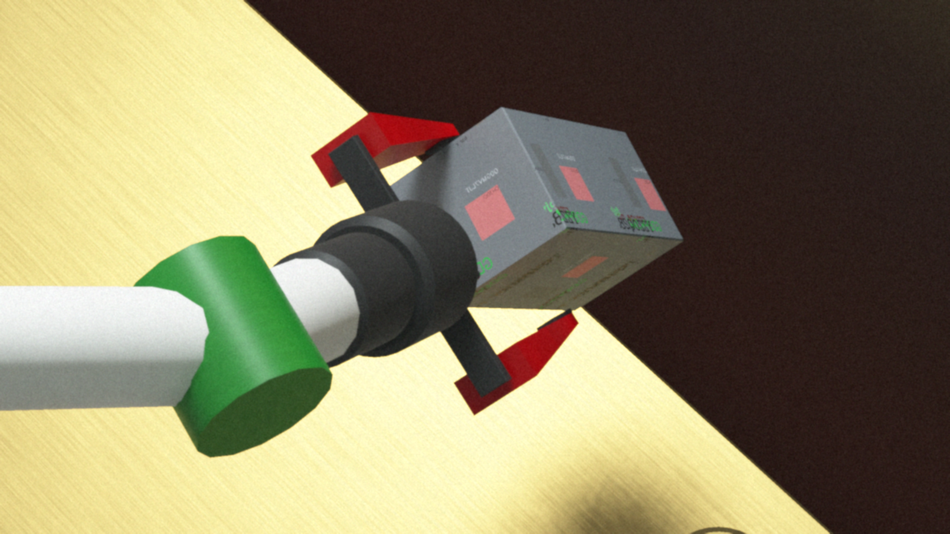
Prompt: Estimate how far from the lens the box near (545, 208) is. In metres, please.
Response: 1.04

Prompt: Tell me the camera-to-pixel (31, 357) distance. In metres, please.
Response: 0.74

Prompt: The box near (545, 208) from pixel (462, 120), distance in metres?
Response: 0.98

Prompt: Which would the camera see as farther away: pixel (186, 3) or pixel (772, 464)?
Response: pixel (772, 464)

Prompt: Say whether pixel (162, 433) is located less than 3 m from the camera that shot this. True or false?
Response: True

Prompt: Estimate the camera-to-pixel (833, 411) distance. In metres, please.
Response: 1.79

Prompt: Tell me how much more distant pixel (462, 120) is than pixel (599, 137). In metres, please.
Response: 0.87

